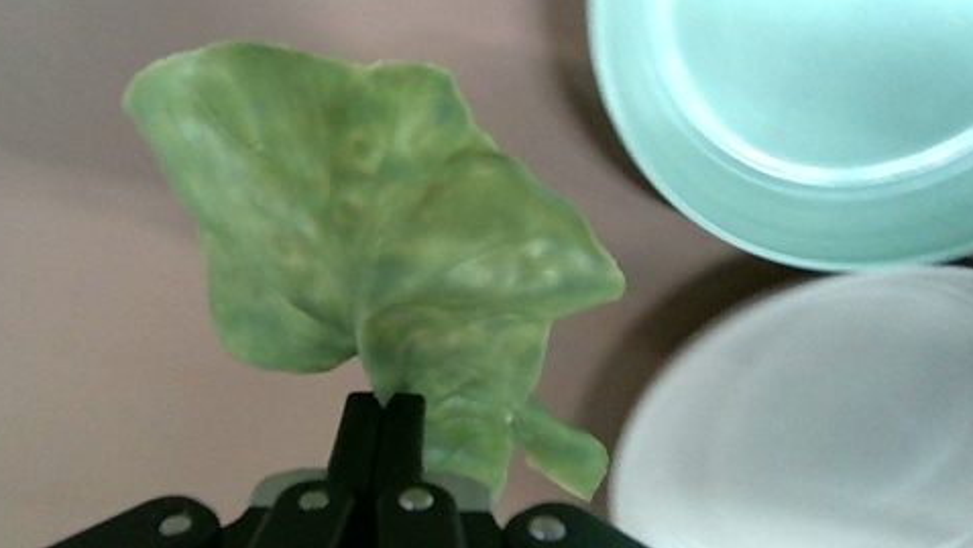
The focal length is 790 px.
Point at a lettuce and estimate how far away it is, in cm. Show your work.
Position in the image: (371, 229)
Opposite edges: (129, 91), (548, 335)
Size in the image = sqrt((548 - 129)**2 + (335 - 91)**2) = 485 px
True size ~ 9.5 cm
Depth = focal length * true size / size in the image = 790 * 9.5 / 485 = 15.5 cm
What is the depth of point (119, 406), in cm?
32.9
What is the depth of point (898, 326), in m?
0.301
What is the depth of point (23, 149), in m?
0.283
